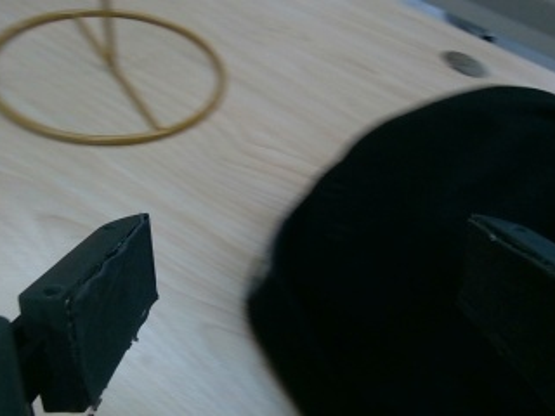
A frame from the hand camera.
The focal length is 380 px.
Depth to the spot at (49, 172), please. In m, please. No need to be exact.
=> about 0.20m
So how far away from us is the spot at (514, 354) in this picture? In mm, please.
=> about 76mm
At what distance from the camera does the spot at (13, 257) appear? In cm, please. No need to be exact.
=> about 17cm
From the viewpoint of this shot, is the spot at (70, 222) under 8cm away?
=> no
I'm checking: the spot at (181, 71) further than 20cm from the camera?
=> yes
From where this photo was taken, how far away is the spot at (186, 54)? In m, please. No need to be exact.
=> about 0.30m
